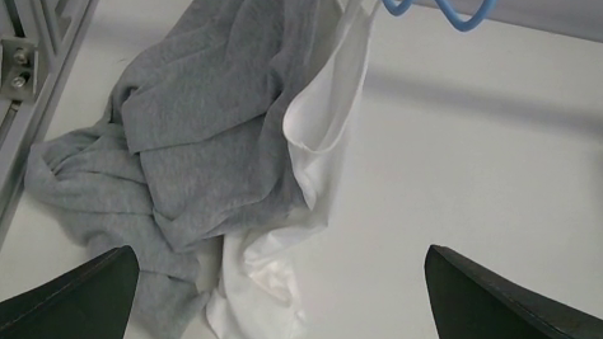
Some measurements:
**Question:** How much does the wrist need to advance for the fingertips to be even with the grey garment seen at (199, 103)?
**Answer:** about 9.0 inches

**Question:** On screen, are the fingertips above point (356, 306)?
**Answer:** yes

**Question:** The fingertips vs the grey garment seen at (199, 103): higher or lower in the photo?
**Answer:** lower

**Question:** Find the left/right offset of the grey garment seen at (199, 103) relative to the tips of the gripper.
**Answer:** 2.6 inches to the left

